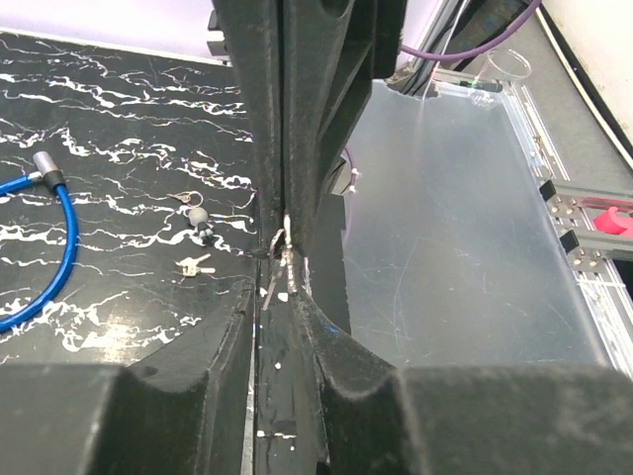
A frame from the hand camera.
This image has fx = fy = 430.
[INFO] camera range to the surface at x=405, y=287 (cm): 61.3
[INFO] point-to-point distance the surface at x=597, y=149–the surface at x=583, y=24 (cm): 98.1
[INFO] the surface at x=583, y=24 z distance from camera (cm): 282.1
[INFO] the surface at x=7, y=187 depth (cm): 51.8
